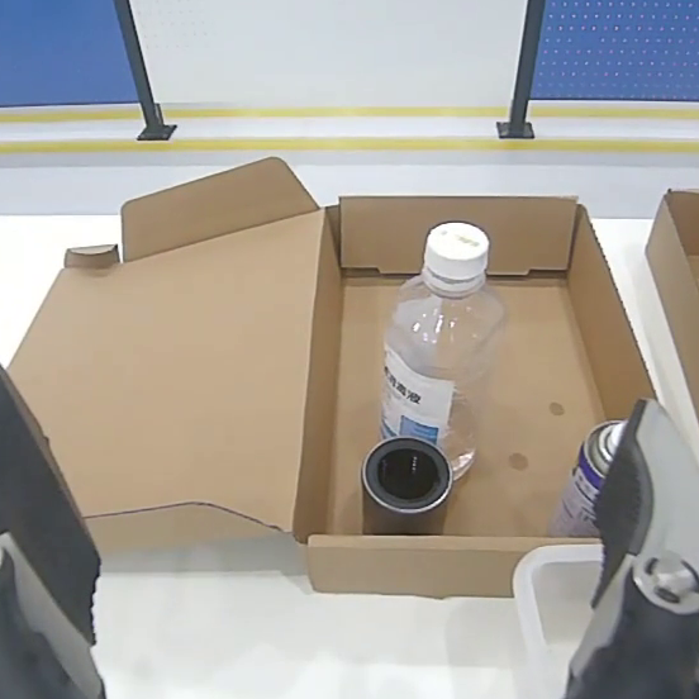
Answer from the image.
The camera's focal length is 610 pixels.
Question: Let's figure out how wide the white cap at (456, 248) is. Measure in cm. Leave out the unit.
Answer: 3.1

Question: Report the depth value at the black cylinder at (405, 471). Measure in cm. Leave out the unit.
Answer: 35.2

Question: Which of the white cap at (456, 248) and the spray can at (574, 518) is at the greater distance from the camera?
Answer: spray can

